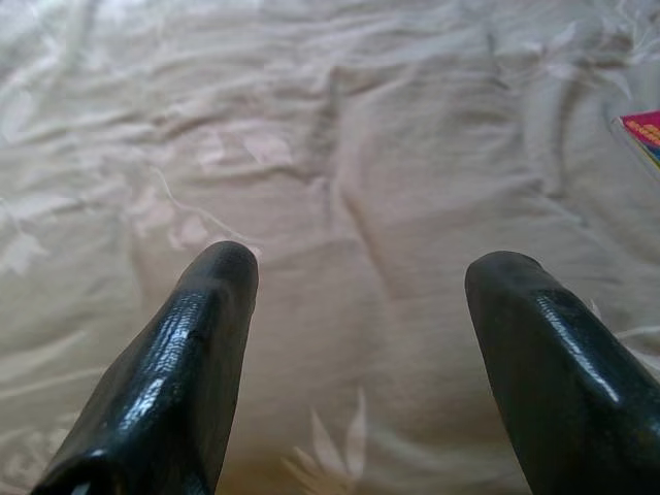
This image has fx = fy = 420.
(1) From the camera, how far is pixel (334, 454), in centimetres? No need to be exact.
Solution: about 21 cm
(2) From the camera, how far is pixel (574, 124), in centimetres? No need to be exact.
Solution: about 31 cm
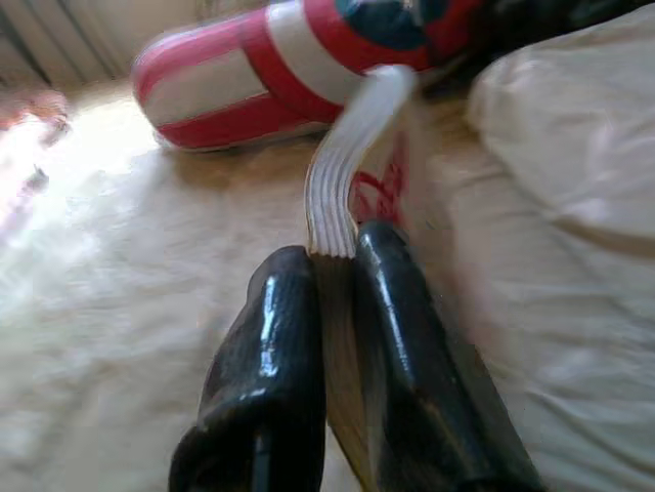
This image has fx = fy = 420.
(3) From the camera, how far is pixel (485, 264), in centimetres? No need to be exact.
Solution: about 43 cm
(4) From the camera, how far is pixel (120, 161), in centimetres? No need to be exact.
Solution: about 86 cm
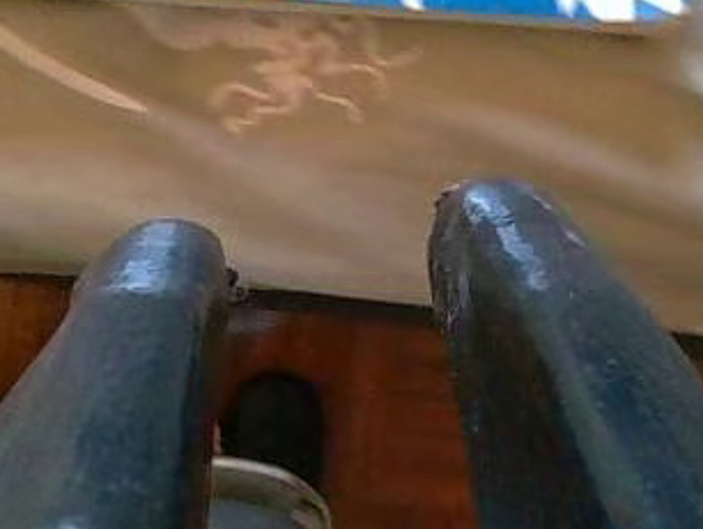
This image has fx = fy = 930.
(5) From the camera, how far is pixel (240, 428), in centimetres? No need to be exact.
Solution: about 67 cm
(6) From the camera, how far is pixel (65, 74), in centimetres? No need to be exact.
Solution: about 25 cm
